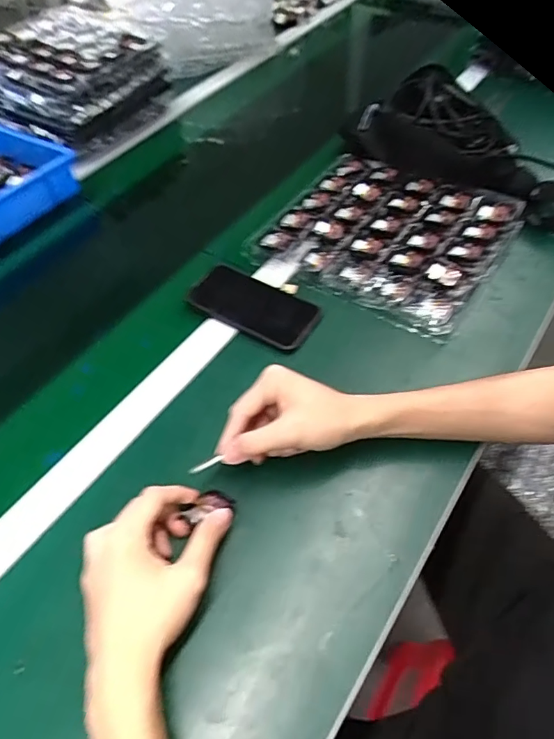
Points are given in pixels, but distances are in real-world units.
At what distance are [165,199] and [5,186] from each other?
0.397 meters

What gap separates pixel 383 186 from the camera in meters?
0.692

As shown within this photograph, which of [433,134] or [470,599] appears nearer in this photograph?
[470,599]

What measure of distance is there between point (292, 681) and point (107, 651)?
0.462ft

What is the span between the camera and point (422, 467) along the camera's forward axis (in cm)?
48.4

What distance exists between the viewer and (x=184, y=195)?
1104 millimetres

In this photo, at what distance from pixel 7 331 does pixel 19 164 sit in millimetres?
446

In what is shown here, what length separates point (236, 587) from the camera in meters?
0.420

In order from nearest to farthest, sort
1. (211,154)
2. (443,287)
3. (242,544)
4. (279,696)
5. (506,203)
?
(279,696), (242,544), (443,287), (506,203), (211,154)

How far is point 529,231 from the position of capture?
64.9cm

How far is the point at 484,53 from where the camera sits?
876 millimetres

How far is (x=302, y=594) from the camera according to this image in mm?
418

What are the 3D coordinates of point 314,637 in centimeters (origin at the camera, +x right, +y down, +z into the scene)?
(3.0, 21.5, 39.9)

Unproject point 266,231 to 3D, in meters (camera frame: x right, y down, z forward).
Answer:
(-0.013, -0.185, 0.666)

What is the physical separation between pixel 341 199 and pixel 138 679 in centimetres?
59.8

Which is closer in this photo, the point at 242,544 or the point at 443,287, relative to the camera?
the point at 242,544

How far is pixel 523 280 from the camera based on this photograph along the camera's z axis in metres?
0.617

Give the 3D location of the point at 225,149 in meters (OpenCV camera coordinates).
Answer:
(-0.123, -0.524, 1.186)

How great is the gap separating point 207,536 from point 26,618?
0.166 metres

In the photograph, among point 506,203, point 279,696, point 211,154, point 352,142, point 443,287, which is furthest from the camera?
point 211,154

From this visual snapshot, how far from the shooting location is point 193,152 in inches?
41.68

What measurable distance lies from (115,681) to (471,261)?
0.555 meters

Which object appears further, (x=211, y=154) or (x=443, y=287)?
(x=211, y=154)
